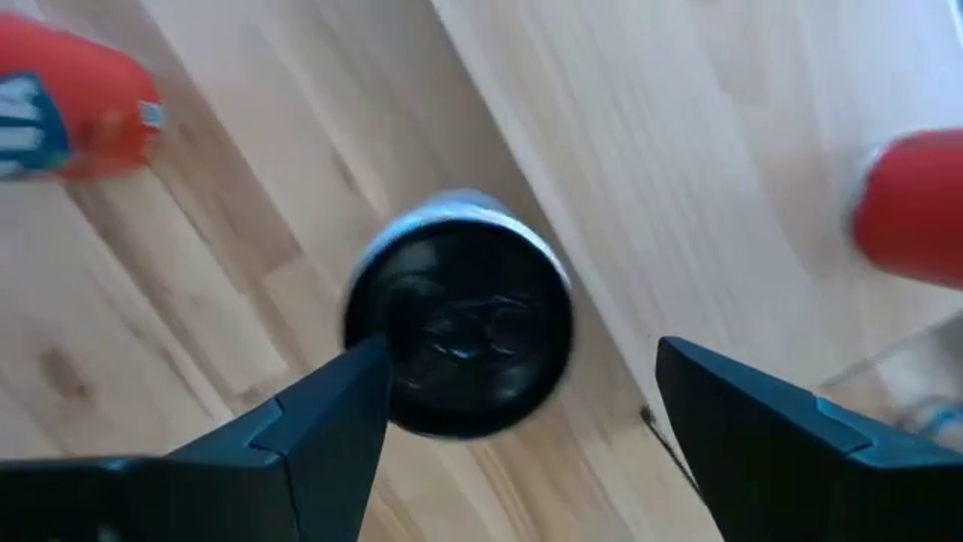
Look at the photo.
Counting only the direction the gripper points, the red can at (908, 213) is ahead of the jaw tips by 3.8 inches.
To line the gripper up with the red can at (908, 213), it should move 6.3 inches right and 0.4 inches up.
